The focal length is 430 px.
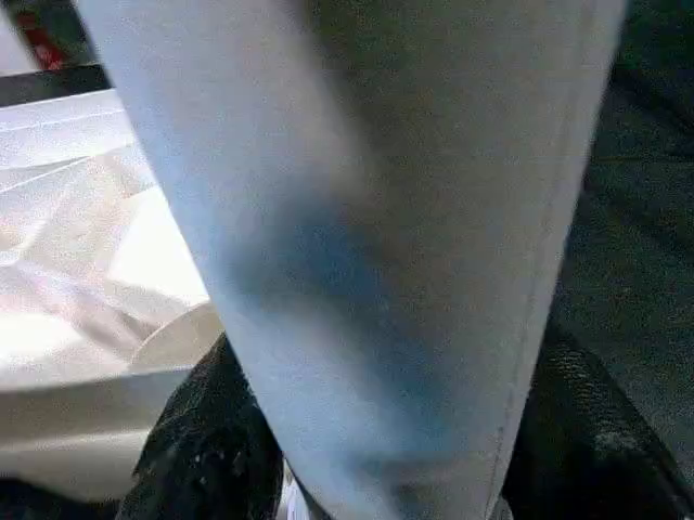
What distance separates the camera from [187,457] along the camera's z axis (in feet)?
0.203

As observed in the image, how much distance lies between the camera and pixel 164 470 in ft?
0.198

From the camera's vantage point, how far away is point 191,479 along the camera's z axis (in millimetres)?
61

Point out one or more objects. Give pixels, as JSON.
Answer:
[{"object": "leg", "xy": [368, 237]}]
